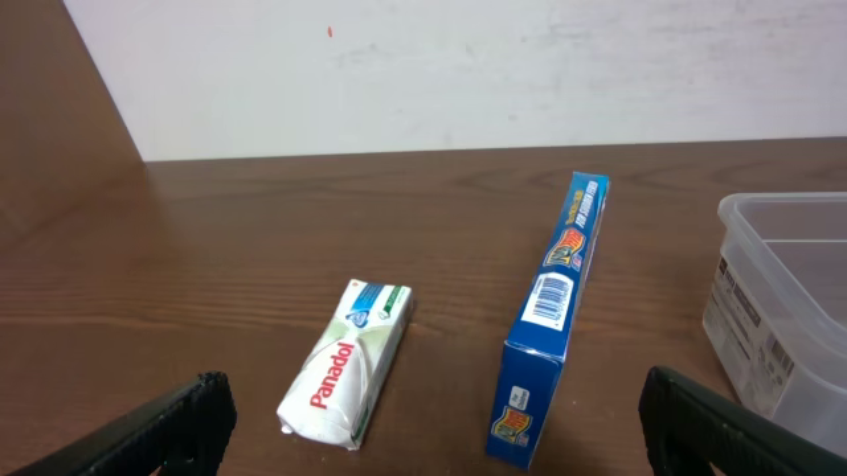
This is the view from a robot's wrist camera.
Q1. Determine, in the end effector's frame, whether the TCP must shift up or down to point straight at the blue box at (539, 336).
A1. For pointing at the blue box at (539, 336), the required vertical shift in the gripper frame is down.

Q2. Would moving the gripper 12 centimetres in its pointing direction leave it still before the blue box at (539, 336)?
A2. no

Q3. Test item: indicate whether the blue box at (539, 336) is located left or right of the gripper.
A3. The side of the gripper that the blue box at (539, 336) is on is the right.

